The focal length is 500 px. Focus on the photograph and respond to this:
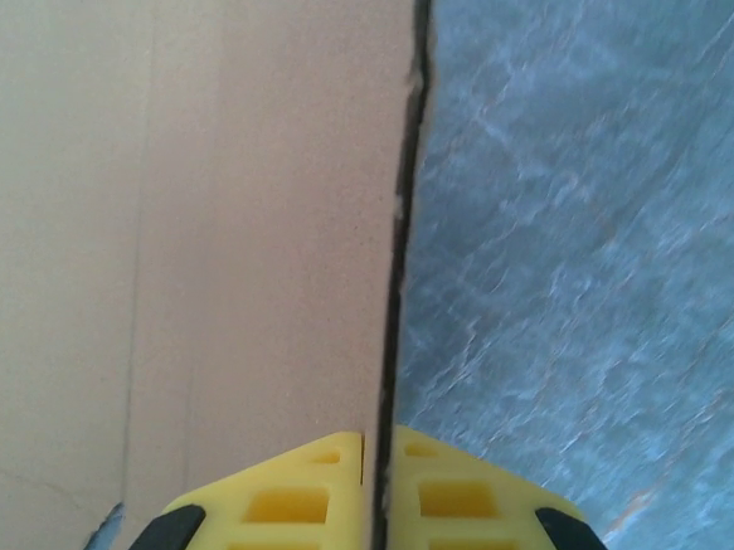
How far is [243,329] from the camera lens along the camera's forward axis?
26.3cm

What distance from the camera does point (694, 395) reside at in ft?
0.671

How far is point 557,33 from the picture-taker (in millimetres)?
266

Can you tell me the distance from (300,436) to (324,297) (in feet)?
0.228

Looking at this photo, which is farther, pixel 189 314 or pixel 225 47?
pixel 225 47

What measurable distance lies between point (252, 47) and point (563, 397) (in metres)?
0.268

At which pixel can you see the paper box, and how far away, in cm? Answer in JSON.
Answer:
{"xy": [191, 244], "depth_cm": 28.1}

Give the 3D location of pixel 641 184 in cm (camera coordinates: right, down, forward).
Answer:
(13.0, -4.3, 23.4)

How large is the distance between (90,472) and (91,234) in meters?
0.133

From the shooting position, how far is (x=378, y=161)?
273mm

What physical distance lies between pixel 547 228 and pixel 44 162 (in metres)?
0.303

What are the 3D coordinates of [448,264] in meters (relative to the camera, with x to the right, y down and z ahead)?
(0.040, -0.005, 0.246)

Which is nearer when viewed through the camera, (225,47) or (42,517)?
(42,517)

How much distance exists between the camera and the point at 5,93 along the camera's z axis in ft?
1.060

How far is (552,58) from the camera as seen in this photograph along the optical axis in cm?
26.3

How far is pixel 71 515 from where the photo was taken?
252 mm

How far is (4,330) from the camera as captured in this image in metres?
0.287

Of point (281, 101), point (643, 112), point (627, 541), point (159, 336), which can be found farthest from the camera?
point (281, 101)
